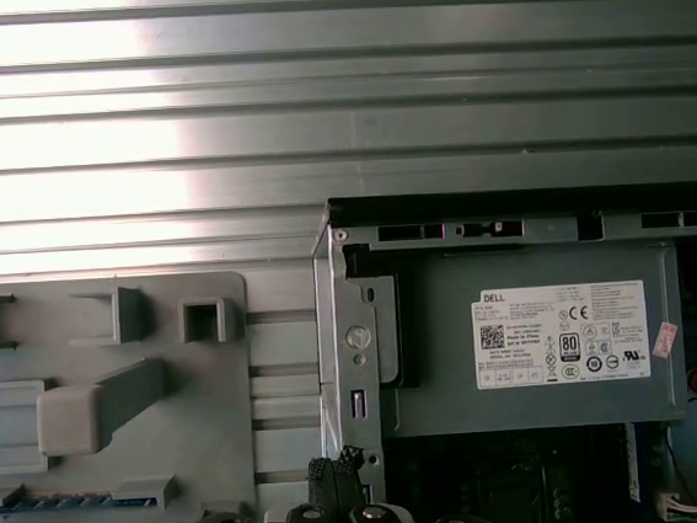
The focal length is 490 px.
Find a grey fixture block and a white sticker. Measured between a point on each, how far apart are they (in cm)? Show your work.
Grey fixture block: at (78, 417), depth ≈ 21.9 cm
White sticker: at (558, 332), depth ≈ 21.1 cm
Difference in the image plane ≈ 21.7 cm
Depth difference = 21.9 - 21.1 = 0.8 cm
Straight-line distance = √(difference in the image plane² + depth difference²) = √(21.7² + 0.8²) = 21.7 cm
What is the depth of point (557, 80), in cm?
37.6
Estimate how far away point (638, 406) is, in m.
0.21
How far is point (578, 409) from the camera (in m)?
0.21
